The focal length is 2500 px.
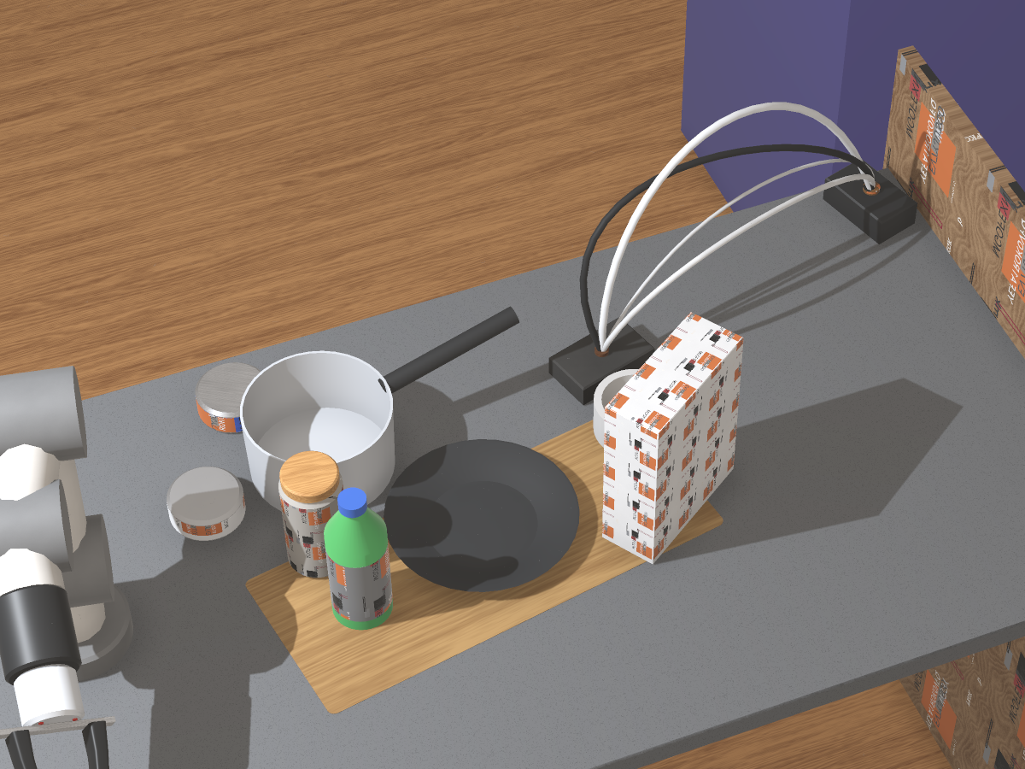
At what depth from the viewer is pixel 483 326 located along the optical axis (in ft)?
9.242

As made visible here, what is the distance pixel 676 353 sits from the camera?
8.688ft

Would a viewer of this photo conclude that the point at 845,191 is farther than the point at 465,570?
Yes

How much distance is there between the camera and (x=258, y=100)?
4501mm

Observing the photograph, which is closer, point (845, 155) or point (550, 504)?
point (550, 504)

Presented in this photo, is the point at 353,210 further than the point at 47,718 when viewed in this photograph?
Yes

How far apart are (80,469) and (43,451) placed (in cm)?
39.0

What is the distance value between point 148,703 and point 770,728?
1.230 metres

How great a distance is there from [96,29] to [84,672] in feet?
7.374

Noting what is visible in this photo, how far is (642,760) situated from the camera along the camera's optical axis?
2.587m

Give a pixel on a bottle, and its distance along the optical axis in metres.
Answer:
(358, 563), 2.597 metres

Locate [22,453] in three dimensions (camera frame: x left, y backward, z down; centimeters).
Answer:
(47.9, -244.4, 6.7)

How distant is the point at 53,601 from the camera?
241.5 cm

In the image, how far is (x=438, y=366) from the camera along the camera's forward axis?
2.810m

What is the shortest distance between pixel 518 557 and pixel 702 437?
0.243 metres

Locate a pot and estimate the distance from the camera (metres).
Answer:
(338, 410), 2.888 metres

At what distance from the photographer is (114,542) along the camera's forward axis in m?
2.769

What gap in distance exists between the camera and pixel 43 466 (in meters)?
2.453

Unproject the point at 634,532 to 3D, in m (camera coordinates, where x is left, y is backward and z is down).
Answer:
(-0.132, -2.718, 0.161)
